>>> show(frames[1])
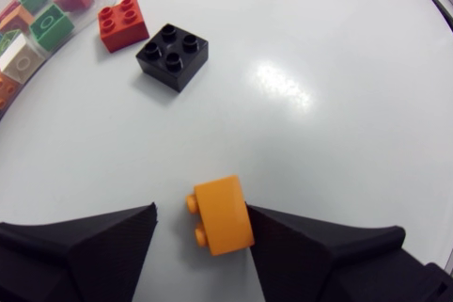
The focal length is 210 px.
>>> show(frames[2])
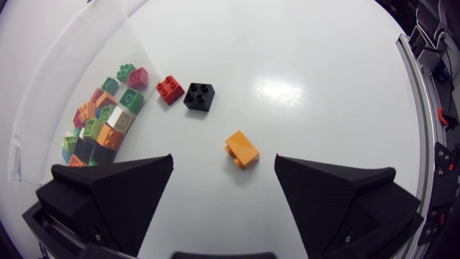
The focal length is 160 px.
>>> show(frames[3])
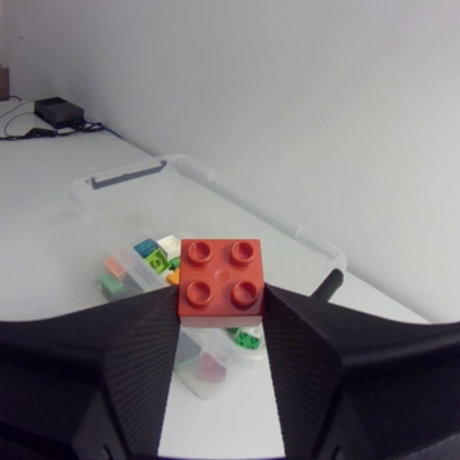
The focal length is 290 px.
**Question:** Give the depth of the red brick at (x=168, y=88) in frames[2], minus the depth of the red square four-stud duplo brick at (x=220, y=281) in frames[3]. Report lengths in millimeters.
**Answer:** 123 millimeters.

